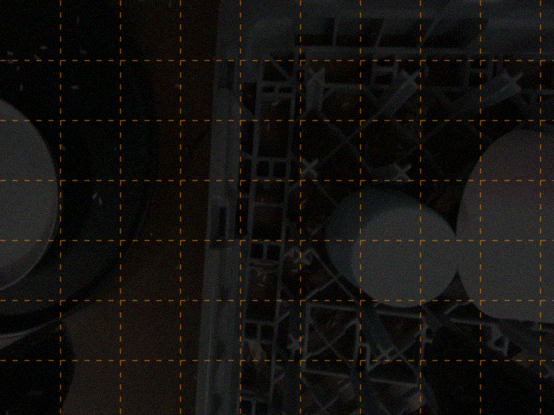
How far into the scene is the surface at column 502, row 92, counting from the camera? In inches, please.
8.7 inches

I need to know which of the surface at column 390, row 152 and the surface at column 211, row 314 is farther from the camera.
The surface at column 390, row 152

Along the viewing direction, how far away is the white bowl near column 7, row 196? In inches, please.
13.3 inches

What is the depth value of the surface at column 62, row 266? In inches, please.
13.3 inches

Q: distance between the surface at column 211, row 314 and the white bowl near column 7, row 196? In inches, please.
10.1 inches

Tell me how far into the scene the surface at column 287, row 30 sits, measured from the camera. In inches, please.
10.7 inches

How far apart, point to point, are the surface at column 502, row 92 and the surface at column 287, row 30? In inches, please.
5.7 inches

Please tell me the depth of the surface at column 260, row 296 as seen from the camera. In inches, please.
12.7 inches

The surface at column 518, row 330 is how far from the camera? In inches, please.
11.1 inches

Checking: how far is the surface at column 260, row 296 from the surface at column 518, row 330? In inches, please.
7.6 inches

